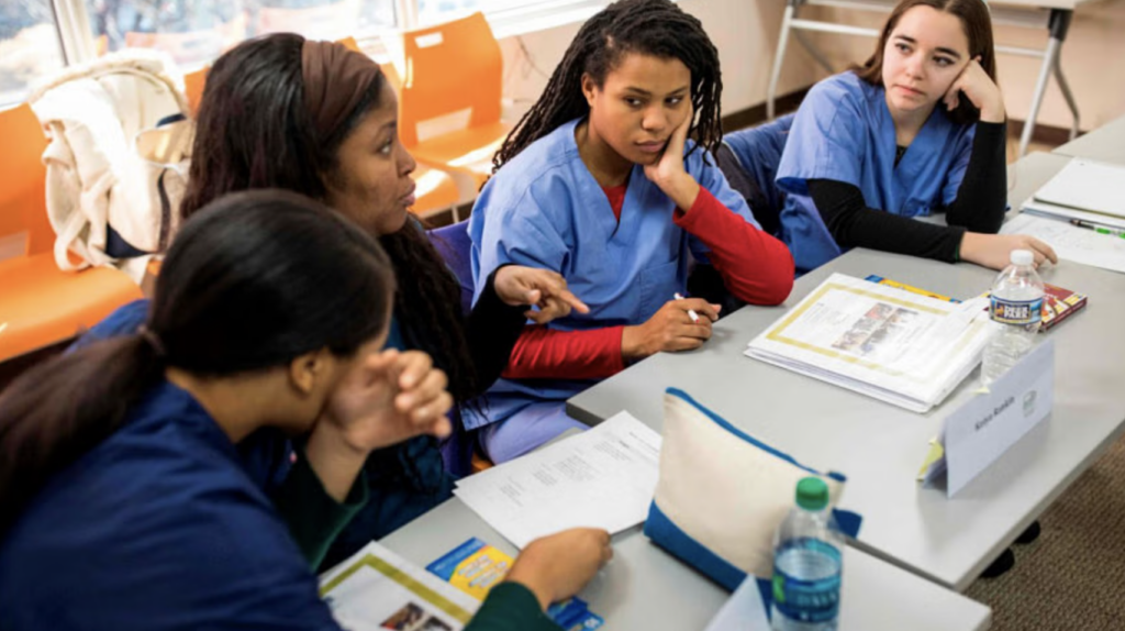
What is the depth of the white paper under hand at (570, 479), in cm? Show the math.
Edge pixels: (476, 515), (661, 437)
True size: about 25.7 cm
Apparent size = sqrt((661 - 476)^2 + (515 - 437)^2) = 201 px
Focal length: about 1030 px
Distance = focal length * true size / apparent size = 1030 * 25.7 / 201 = 131.7 cm
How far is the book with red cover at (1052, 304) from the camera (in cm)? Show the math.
Edge pixels: (872, 275), (1053, 327)
True size: about 31.8 cm
Apparent size = sqrt((1053 - 872)^2 + (327 - 275)^2) = 188 px
Distance = focal length * true size / apparent size = 1030 * 31.8 / 188 = 174.2 cm
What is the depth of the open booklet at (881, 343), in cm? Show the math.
Edge pixels: (762, 331), (977, 365)
True size: about 34.3 cm
Apparent size = sqrt((977 - 762)^2 + (365 - 331)^2) = 218 px
Distance = focal length * true size / apparent size = 1030 * 34.3 / 218 = 162.1 cm
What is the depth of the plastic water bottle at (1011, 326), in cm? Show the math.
Edge pixels: (1017, 249), (1000, 377)
True size: about 20.2 cm
Apparent size = sqrt((1017 - 1000)^2 + (377 - 249)^2) = 129 px
Distance = focal length * true size / apparent size = 1030 * 20.2 / 129 = 161.3 cm
